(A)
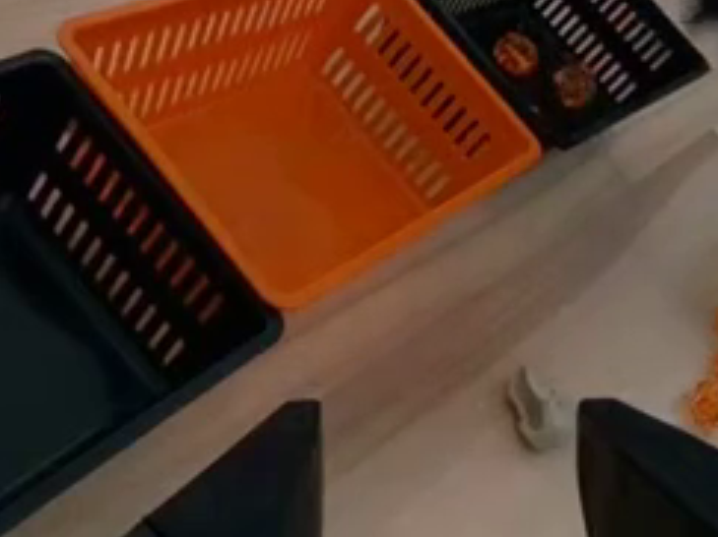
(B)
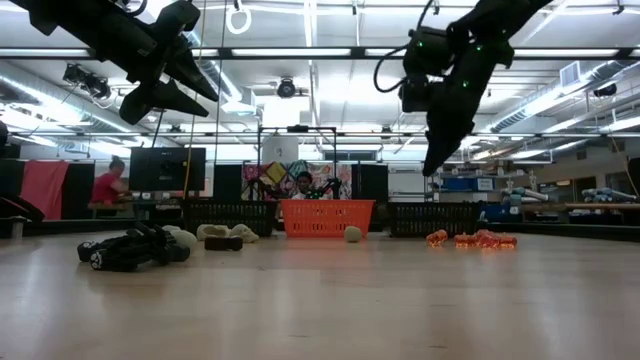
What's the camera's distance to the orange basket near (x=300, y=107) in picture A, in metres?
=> About 0.406 m.
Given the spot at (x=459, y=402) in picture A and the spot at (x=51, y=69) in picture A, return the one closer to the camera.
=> The spot at (x=51, y=69) in picture A.
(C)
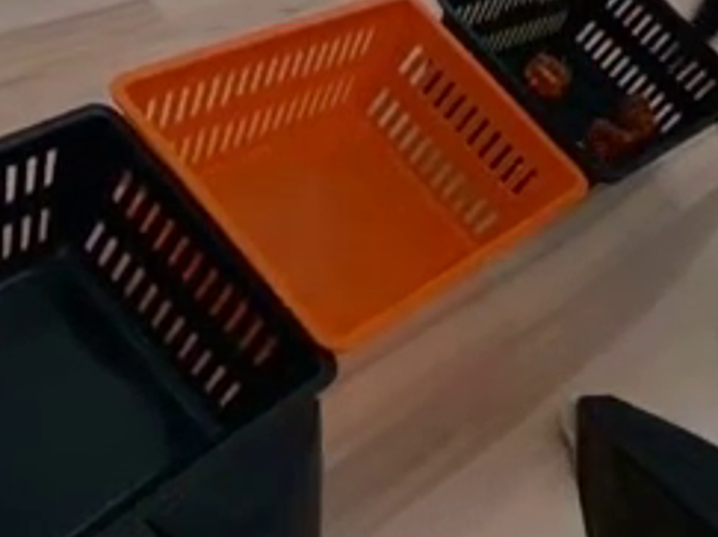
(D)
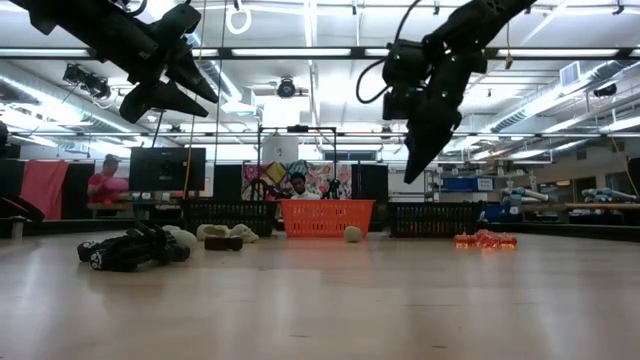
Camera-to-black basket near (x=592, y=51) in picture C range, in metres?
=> About 0.532 m.
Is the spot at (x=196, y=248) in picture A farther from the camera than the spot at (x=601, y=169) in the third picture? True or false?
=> False.
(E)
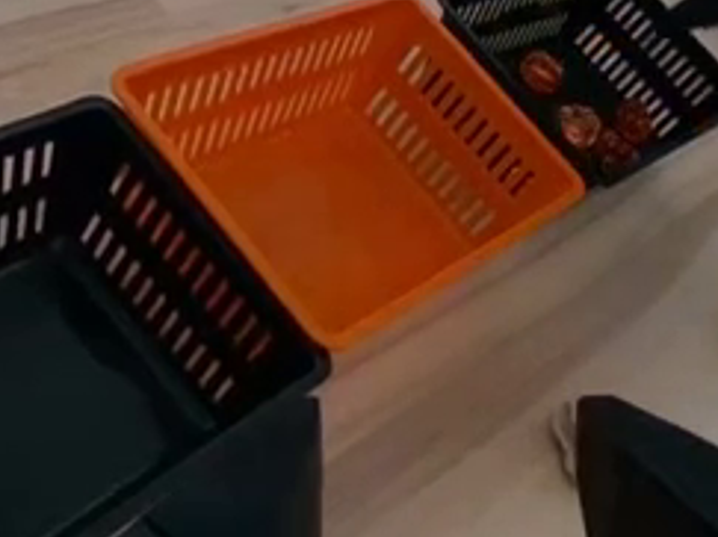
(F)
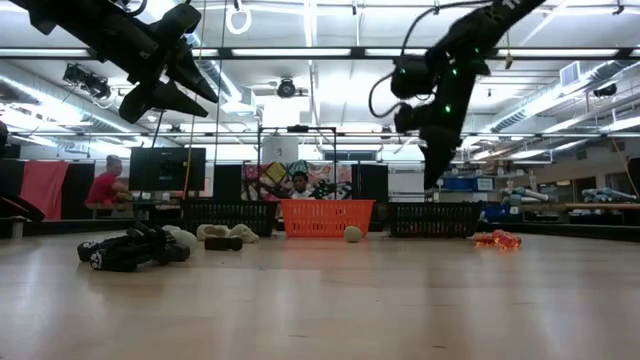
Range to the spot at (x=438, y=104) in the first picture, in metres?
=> About 0.391 m.
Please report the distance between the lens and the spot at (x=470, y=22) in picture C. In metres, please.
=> About 0.447 m.
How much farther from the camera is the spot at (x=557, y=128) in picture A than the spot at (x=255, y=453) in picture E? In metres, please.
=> 0.395 m.
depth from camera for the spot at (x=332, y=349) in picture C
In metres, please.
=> About 0.277 m.
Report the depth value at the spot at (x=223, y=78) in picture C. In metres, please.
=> About 0.341 m.
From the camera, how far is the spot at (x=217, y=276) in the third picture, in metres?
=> About 0.291 m.
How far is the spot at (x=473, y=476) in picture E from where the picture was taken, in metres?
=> About 0.347 m.
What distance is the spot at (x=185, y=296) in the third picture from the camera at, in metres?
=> About 0.302 m.
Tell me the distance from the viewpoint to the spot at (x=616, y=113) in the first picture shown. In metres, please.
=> About 0.438 m.
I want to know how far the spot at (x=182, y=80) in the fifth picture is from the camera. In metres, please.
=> About 0.327 m.
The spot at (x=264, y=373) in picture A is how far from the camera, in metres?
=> About 0.330 m.
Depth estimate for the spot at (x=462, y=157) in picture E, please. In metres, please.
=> About 0.402 m.
